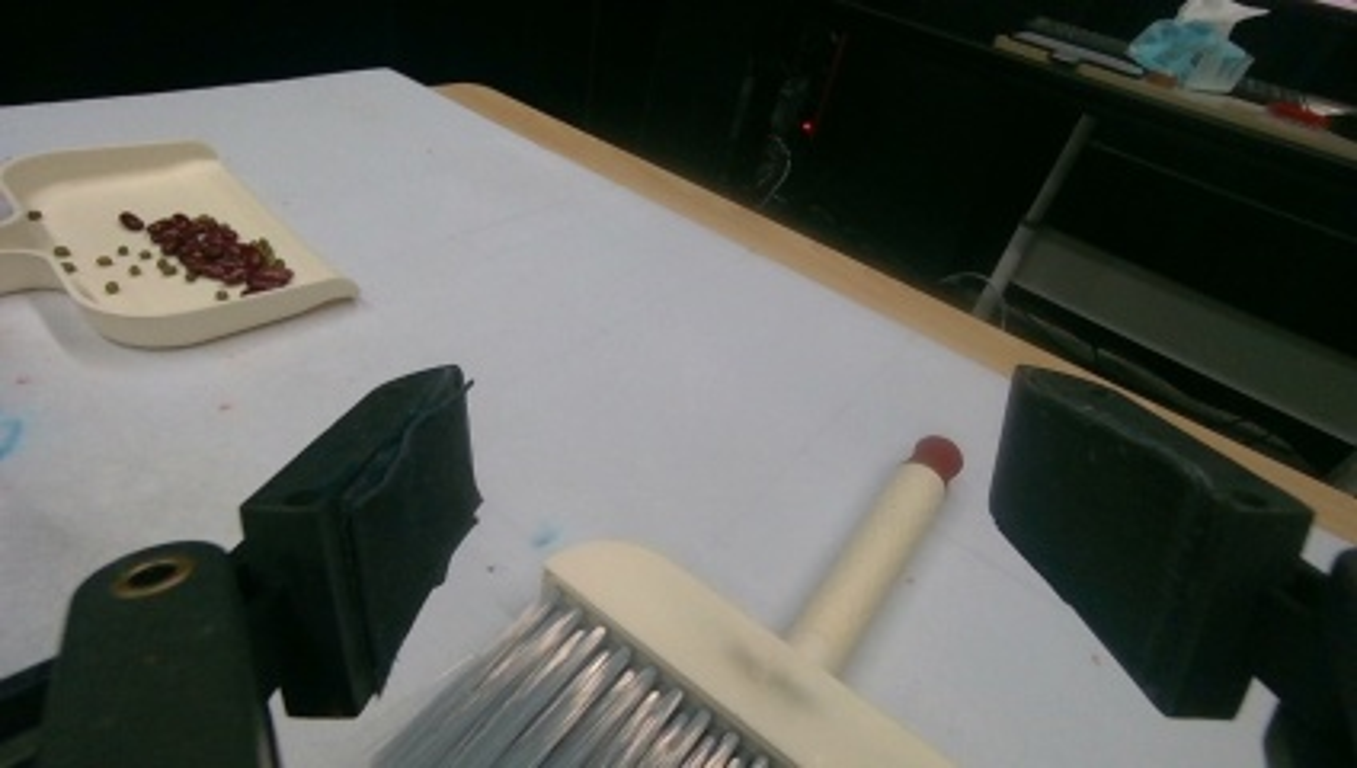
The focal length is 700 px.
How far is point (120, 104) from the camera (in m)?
0.461
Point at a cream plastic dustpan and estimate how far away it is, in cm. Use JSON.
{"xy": [72, 187], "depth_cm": 36.9}
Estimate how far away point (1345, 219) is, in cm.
119.0
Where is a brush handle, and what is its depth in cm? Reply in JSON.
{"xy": [827, 632], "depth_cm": 22.3}
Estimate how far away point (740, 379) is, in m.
0.351
